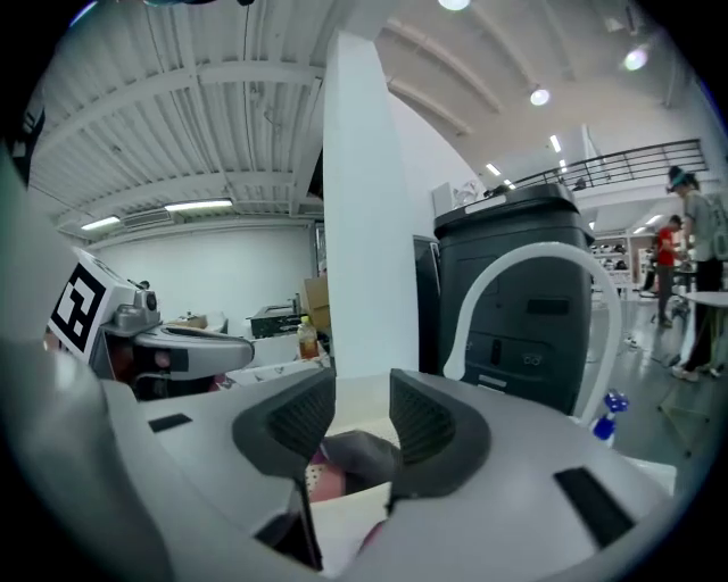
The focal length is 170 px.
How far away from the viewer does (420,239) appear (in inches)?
38.41

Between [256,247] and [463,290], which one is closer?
[463,290]

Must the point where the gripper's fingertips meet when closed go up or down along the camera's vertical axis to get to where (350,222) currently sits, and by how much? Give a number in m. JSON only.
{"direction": "up", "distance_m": 0.230}

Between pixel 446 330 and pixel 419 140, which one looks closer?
pixel 446 330

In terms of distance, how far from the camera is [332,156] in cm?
48.5

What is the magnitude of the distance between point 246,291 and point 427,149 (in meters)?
4.194

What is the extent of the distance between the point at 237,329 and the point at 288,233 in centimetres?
243.1

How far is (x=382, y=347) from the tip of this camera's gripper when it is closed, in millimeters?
421

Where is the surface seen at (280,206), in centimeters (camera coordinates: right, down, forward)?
(-180.0, -172.0, 321.3)

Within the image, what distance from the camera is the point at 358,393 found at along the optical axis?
1.208ft

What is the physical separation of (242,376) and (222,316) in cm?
359.3

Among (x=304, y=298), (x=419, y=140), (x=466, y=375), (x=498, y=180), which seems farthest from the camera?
(x=498, y=180)

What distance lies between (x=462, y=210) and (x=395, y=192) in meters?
0.221

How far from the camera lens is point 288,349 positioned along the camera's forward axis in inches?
38.21

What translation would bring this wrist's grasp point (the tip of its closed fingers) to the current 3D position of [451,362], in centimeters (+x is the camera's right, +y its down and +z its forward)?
(12.8, 5.3, 11.1)

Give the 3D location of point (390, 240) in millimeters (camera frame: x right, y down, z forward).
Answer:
(75, -142, 502)

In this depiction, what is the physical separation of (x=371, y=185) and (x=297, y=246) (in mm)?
3678

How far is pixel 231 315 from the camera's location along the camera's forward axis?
10.337 feet

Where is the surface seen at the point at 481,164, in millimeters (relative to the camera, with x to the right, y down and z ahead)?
(3598, -3835, 4036)

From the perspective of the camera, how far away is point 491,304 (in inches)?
18.45

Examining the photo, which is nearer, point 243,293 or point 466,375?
point 466,375

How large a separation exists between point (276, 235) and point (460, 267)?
3.958 m

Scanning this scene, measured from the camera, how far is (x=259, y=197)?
2741 millimetres

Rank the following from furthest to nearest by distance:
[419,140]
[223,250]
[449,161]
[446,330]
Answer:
[223,250] → [449,161] → [419,140] → [446,330]

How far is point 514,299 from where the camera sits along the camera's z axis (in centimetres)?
40.6

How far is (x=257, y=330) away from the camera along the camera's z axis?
1.335 metres

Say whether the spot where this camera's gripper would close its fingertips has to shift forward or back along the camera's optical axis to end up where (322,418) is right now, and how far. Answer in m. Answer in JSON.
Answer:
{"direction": "back", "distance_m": 0.021}
